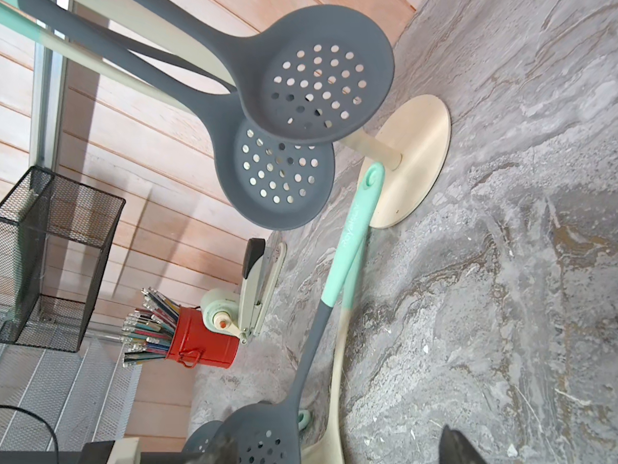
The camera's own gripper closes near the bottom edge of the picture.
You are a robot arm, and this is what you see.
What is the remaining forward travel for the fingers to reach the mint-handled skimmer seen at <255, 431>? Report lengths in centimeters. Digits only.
15.5
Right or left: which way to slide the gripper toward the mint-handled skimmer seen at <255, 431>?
left
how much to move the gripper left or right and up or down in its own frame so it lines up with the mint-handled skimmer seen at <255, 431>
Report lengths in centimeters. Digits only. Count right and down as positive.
(-8.4, 19.2)
